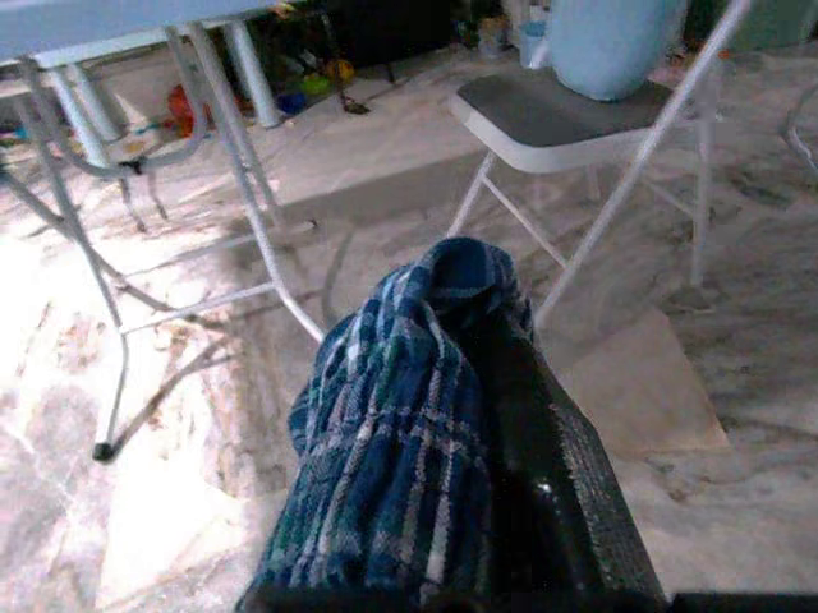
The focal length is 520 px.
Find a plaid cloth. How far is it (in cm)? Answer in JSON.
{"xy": [410, 485], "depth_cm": 6.1}
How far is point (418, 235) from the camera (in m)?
1.37
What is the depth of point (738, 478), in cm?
79.5
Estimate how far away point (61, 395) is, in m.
1.13
